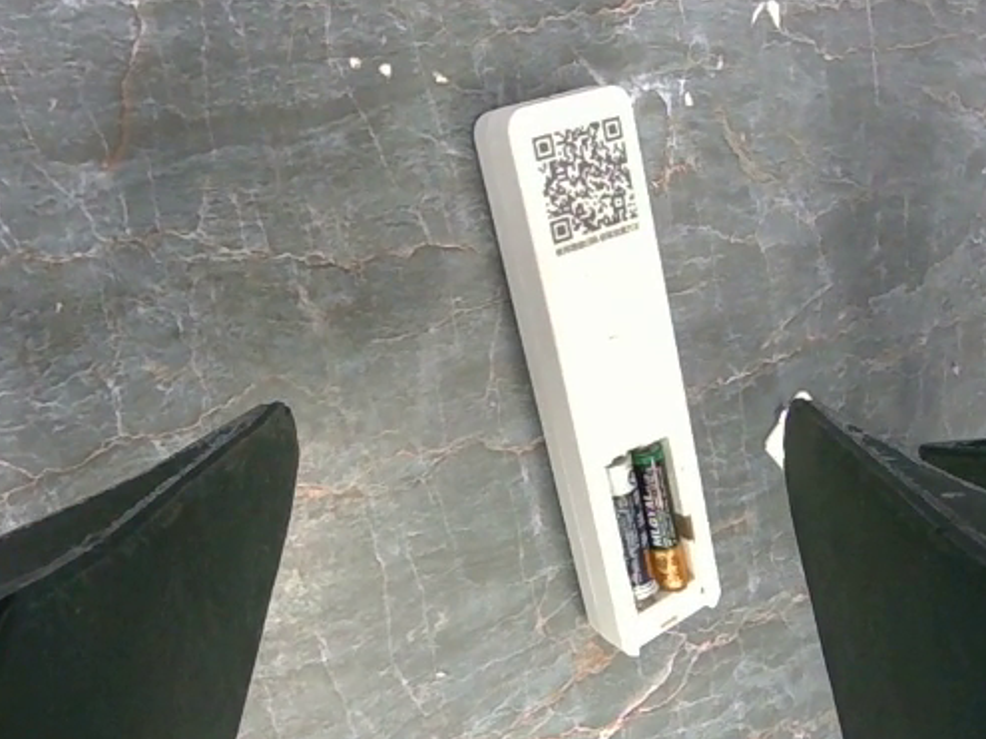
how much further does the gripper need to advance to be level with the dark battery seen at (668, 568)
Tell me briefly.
About 0.017 m.
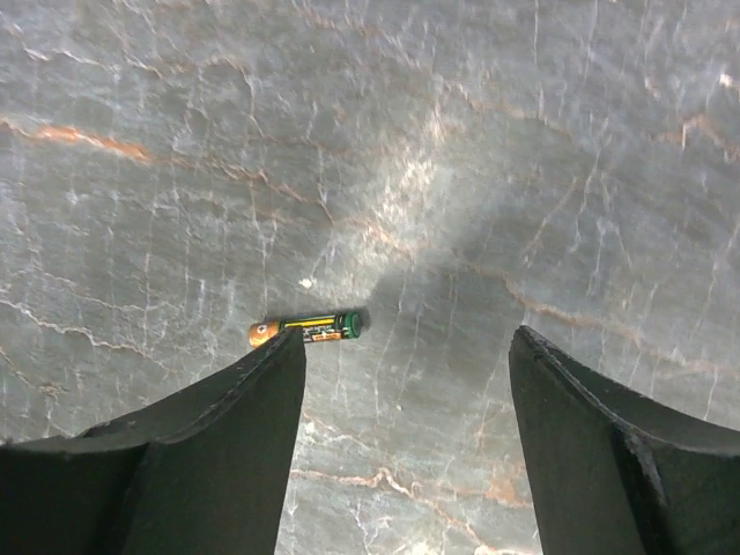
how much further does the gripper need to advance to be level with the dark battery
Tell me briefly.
About 0.022 m.
